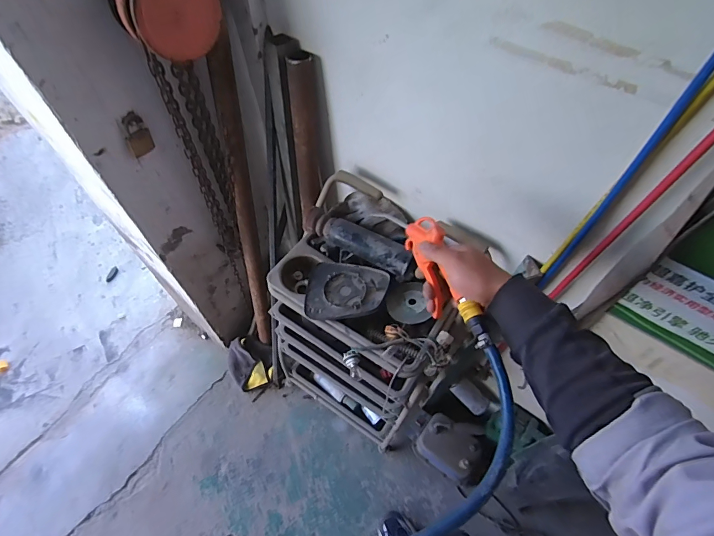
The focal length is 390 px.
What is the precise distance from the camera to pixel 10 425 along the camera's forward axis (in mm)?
1406

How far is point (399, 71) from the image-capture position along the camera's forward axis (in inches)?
25.15

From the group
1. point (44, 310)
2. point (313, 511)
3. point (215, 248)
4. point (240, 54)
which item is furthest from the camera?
point (44, 310)

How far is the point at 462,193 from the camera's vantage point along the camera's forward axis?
2.451ft

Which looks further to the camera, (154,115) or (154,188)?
(154,188)

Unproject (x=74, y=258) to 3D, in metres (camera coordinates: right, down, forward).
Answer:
(-1.308, -0.045, 1.824)

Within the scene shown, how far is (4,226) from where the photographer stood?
6.505 feet

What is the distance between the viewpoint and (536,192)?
25.37 inches

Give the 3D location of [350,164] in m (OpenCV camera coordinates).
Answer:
(-0.015, -0.231, 0.878)

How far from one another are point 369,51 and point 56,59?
482 millimetres

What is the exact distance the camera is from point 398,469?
4.330 feet

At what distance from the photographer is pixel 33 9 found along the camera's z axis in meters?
0.548

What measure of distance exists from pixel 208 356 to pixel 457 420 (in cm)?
91.5

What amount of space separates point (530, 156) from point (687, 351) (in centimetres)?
41.3

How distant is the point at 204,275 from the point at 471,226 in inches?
29.96

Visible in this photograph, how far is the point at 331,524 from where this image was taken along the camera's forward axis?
1.241 metres

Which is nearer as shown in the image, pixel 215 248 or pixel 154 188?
pixel 154 188

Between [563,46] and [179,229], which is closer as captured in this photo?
[563,46]

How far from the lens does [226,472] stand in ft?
4.302

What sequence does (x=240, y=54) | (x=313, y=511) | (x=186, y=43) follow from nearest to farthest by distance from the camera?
(x=186, y=43)
(x=240, y=54)
(x=313, y=511)

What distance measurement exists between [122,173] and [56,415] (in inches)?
44.57

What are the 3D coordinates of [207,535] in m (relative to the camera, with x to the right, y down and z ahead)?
(-0.462, 0.827, 1.220)

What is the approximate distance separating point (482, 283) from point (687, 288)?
13.88 inches
